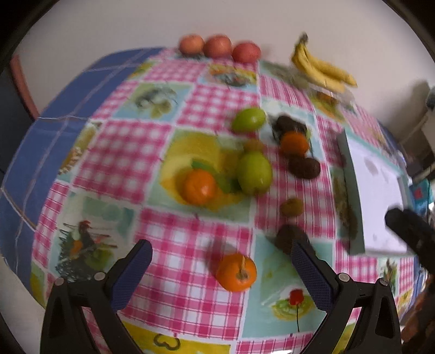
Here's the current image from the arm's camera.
Measured from the camera, the mandarin at (236, 272) is 12 cm away.
Subtracting the depth of the point at (256, 297) from that of the point at (247, 212) gives 4 cm.
The z-distance from the camera to the bananas at (324, 68) is 27 cm.
As far as I can tell, the point at (145, 207) is 17 cm from the camera.
Of the two, the point at (244, 270) and the point at (229, 76), the farther is the point at (229, 76).
In the real scene, the bananas at (324, 68) and the point at (145, 207) are separated by 48 cm, point to point.
